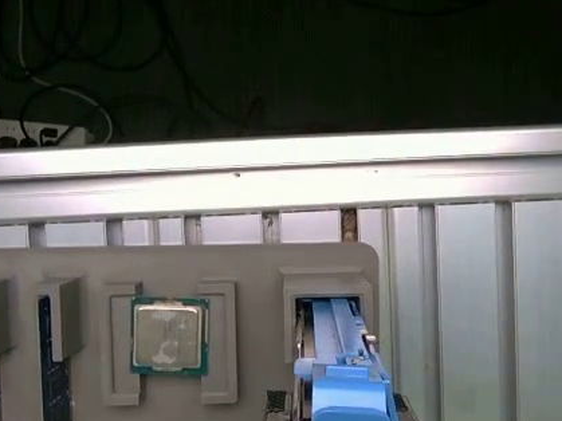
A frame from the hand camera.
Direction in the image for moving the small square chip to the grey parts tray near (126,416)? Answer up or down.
Down
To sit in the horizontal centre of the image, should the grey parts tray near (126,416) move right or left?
Right
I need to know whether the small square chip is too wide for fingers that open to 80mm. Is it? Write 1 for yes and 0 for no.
0
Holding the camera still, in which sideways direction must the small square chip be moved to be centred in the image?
Right
